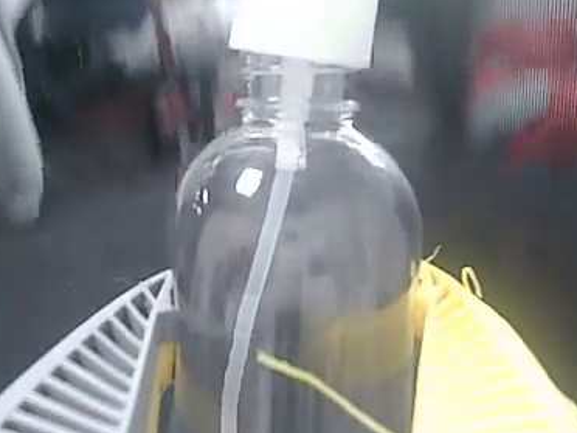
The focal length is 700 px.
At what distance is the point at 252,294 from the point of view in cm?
10.7

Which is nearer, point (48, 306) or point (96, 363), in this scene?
point (96, 363)

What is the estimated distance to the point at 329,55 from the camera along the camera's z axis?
10.4 cm

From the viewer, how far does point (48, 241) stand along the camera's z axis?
0.464m

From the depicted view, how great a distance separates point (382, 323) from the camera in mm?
109

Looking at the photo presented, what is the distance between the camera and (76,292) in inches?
16.19

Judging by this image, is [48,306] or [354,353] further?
[48,306]

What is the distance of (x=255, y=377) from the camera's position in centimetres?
10.9

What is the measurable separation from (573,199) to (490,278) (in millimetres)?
113

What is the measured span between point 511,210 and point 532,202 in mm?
20

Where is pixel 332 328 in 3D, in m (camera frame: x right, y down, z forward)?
(0.007, 0.017, 0.107)

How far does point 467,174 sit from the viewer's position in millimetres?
512

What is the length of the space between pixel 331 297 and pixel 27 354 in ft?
0.989

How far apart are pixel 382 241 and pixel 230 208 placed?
0.93 inches

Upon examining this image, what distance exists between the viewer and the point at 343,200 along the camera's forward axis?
0.106 metres

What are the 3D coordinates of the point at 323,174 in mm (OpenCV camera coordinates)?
(5, -6, 106)

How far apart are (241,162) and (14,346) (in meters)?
0.306

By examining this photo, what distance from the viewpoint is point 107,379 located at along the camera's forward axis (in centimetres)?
10.0

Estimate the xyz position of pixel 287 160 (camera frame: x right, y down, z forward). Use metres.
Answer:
(0.000, -0.008, 0.106)
